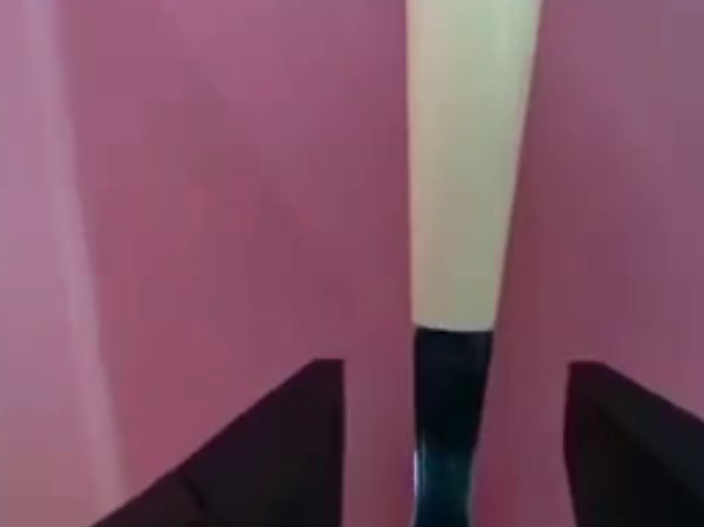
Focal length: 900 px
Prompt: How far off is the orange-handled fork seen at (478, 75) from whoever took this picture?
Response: 96 millimeters

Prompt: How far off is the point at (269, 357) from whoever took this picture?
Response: 123 millimeters

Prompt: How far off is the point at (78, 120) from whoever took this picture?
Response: 120 millimeters

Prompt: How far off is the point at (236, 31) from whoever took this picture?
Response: 113 millimeters

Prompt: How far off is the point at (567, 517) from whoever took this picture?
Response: 122 millimeters

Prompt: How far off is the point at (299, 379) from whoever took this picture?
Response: 98 millimeters

